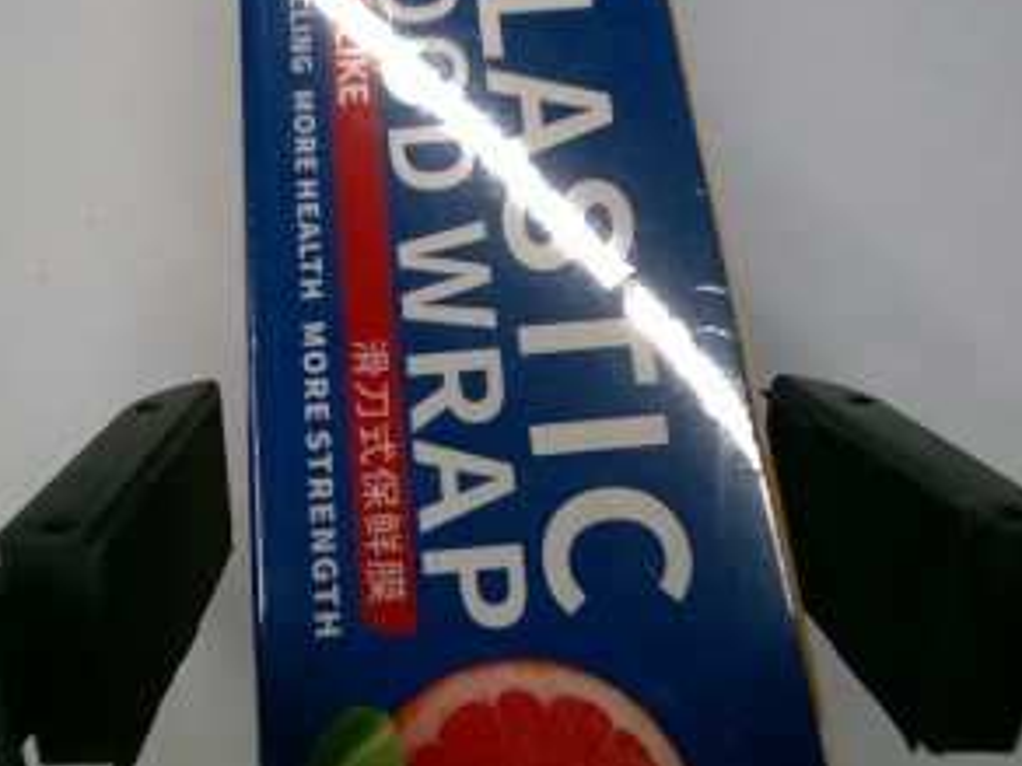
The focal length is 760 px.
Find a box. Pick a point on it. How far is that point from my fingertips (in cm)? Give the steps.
Where the fingertips would meet: pixel (489, 414), depth ≈ 11.2 cm
Box: pixel (526, 606), depth ≈ 7.8 cm
Forward = object depth - fingertip depth = 7.8 - 11.2 = -3.4 cm
Right of the fingertips ≈ 0.1 cm
Down from the fingertips ≈ 1.8 cm
Straight-line distance = sqrt(forward^2 + right^2 + down^2) = sqrt((-3.4)^2 + 0.1^2 + 1.8^2) = 3.8 cm
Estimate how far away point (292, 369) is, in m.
0.09
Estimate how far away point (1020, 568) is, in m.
0.06
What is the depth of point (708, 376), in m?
0.08
